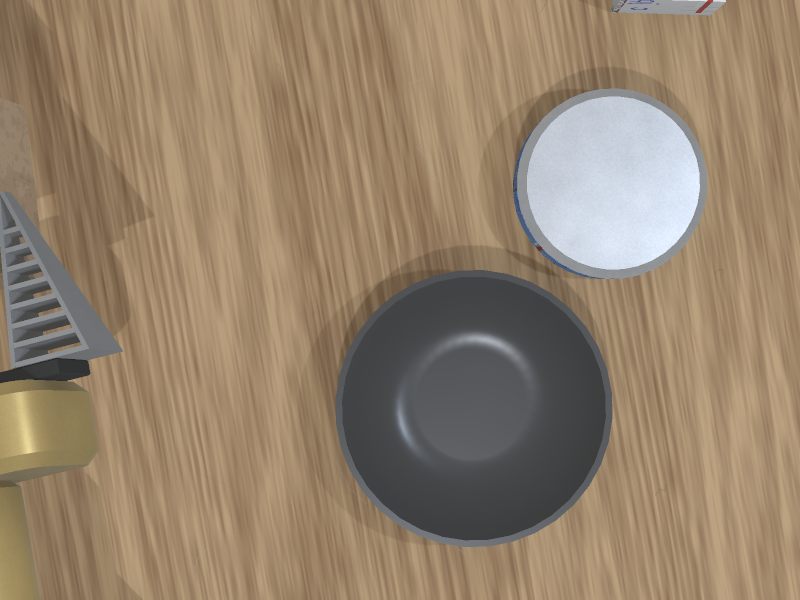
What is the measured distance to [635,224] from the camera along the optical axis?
28.86 inches

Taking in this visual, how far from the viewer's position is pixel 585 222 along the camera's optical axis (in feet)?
2.405

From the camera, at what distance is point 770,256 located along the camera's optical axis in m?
0.768

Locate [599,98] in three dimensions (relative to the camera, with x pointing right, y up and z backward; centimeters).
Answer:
(8.9, 8.9, -73.3)

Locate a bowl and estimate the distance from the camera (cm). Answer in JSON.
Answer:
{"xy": [473, 408], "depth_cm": 76.5}

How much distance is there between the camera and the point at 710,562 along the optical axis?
769 mm

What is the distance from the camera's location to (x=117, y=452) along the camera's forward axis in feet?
2.522

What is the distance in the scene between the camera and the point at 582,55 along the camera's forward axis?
2.518 feet

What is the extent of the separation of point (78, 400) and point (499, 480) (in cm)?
22.2

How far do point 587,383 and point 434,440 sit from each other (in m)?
0.076

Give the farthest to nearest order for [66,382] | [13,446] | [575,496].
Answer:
1. [575,496]
2. [66,382]
3. [13,446]

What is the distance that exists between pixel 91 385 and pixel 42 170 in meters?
0.103

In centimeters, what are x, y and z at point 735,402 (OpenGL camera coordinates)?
(15.6, -4.8, -76.9)

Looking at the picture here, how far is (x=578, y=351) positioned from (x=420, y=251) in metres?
0.087

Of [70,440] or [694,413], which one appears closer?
[70,440]

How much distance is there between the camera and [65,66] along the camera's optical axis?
2.518 ft

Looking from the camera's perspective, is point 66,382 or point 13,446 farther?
point 66,382

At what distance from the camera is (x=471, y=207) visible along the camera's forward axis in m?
0.768
